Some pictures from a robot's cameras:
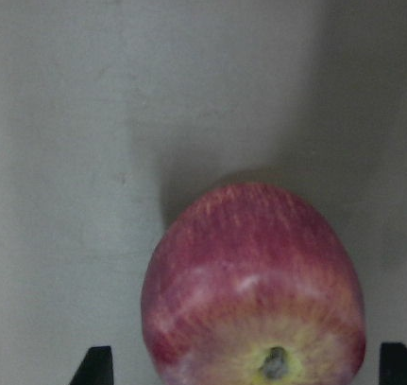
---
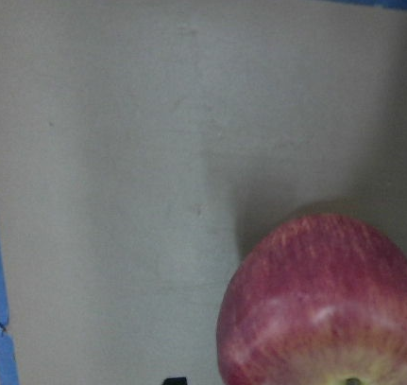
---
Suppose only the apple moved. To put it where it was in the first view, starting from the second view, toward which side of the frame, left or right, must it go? left
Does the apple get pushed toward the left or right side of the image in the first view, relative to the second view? left
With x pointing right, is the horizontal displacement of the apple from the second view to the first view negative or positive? negative
